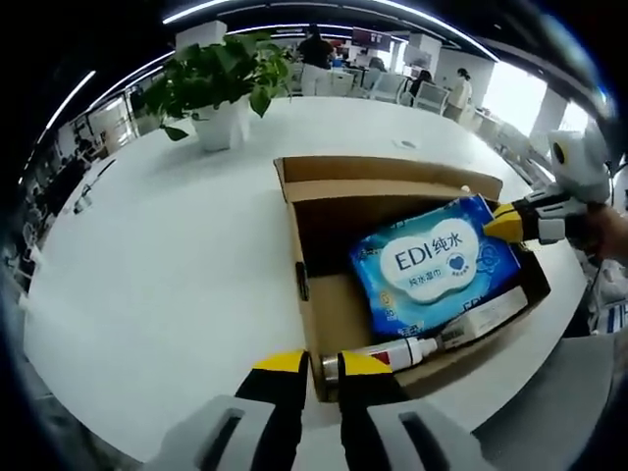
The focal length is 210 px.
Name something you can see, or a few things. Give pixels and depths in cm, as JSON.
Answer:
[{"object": "flat white carton", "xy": [480, 323], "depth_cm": 14.0}, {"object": "white round bench", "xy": [177, 255], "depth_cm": 23.9}, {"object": "red label", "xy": [385, 355], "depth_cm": 15.7}, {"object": "blue wet-wipe pack", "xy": [435, 262], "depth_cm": 17.5}]

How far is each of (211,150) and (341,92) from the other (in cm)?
269.4

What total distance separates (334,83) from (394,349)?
3.022 meters

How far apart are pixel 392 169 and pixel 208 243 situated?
1.029 feet

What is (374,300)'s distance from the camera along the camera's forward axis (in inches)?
7.27

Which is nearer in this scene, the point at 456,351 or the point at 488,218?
the point at 456,351

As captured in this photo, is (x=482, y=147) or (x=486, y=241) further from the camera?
(x=482, y=147)

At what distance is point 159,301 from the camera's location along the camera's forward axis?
7.81 inches

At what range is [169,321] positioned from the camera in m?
0.187

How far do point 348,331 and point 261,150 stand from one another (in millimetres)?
407

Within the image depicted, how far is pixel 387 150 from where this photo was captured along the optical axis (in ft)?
1.438

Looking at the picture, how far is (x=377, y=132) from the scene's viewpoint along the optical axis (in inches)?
19.89

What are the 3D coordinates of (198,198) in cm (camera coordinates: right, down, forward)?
(-22.0, -10.1, 30.7)

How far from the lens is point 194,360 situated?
167 millimetres

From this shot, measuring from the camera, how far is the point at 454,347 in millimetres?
156

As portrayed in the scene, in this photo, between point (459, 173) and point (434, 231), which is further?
point (459, 173)

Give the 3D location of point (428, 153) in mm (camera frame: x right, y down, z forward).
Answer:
(287, -281, 464)

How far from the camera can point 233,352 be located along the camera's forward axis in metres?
0.178
